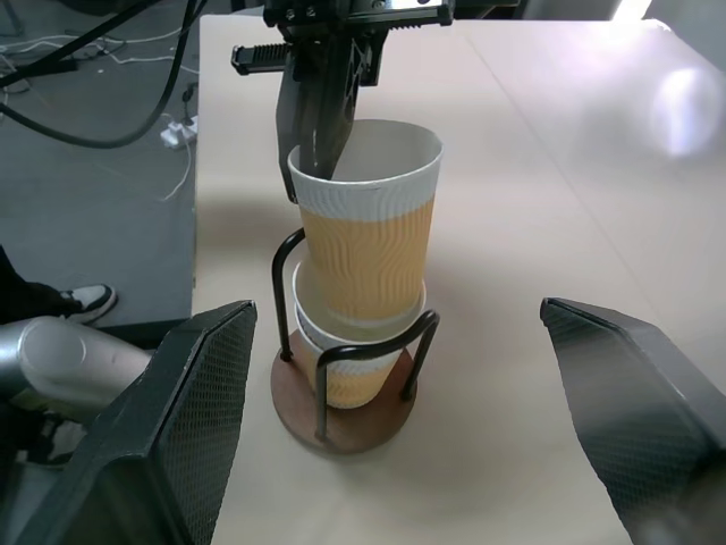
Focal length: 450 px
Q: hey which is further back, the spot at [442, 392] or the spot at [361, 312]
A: spot at [442, 392]
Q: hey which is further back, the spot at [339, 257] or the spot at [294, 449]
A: spot at [294, 449]
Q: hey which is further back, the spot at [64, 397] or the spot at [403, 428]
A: spot at [64, 397]
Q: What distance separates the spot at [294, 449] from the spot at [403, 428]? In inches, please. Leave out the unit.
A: 3.0
